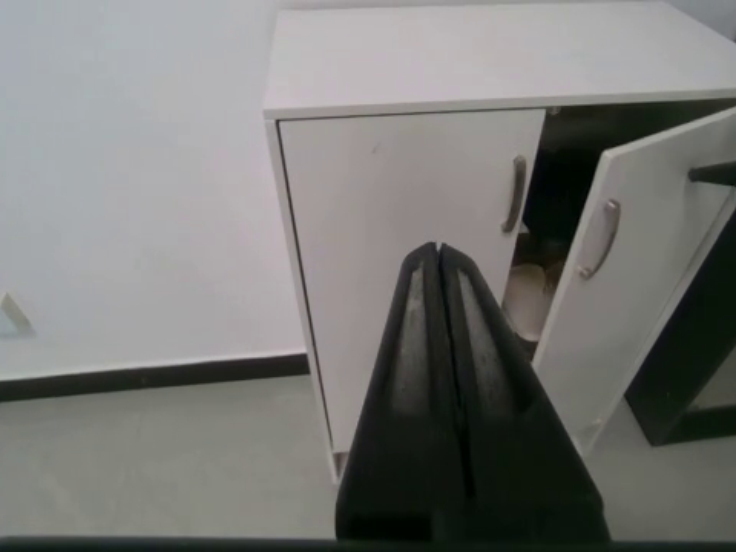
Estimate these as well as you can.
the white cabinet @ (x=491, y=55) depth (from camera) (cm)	57.6
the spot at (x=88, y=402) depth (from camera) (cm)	127.8
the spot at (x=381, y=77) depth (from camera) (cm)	53.2
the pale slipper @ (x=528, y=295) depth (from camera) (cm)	94.4
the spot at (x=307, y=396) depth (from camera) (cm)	126.6
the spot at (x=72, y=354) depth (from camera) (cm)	119.8
